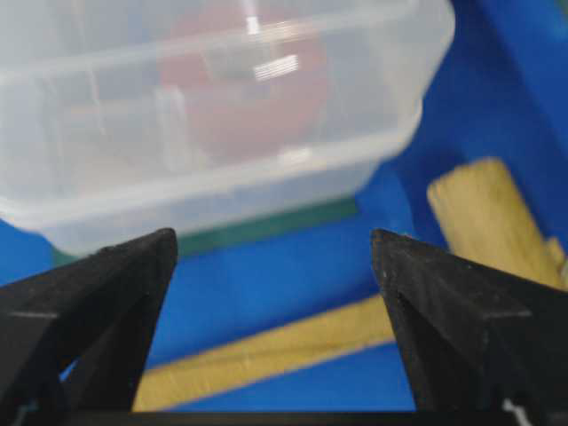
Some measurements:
How far away does pixel column 563, row 343 sit from the point where this was shot? Tell me briefly. Answer: Close to 80 millimetres.
How far away does pixel column 330, row 27 sit from the point where this was shot? Tell me briefly. Answer: Close to 228 millimetres.
How far away does pixel column 247, row 238 sit from the point where this was shot? Tell me briefly. Answer: Close to 308 millimetres.
How far away does pixel column 407, row 90 sit from the point where this was shot? Tell me briefly. Answer: Close to 247 millimetres.
How far away does pixel column 70, row 225 sit from the point where this was shot? Tell me briefly. Answer: Close to 236 millimetres.
How far away does pixel column 208, row 183 sit from the point where this was shot? Tell me briefly. Answer: Close to 240 millimetres.
I'm wondering how far pixel column 224, row 395 is from pixel column 563, row 343. Answer in a sentence. Answer: The distance is about 220 millimetres.
Give me the range from the camera to pixel column 224, row 395. Answer in a sentence. Answer: It's 278 millimetres away.
